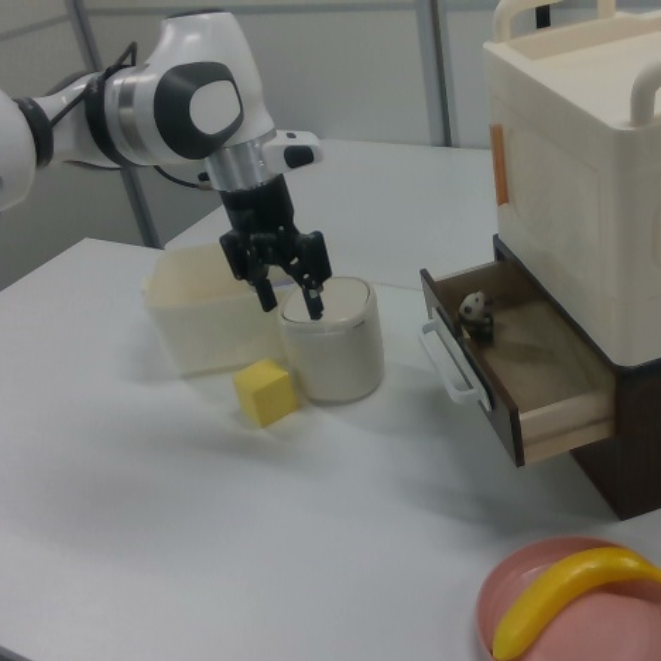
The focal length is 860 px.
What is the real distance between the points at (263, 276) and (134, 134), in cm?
27.3
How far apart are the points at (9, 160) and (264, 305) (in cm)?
44.3
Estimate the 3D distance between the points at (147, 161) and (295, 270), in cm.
21.2
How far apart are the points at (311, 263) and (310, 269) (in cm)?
0.9
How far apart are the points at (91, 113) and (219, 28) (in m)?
0.152
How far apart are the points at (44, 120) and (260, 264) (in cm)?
29.9
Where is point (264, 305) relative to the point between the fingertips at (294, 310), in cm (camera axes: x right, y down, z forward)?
-3.7, -0.5, 0.7
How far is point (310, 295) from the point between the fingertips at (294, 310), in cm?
4.9
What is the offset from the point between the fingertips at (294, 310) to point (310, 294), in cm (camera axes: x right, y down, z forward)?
2.4, -1.7, -4.1
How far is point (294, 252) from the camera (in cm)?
99.4
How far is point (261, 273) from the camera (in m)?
1.049
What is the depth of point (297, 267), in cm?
99.0
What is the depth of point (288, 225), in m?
0.970
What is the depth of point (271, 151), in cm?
91.9
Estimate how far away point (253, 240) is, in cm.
99.9
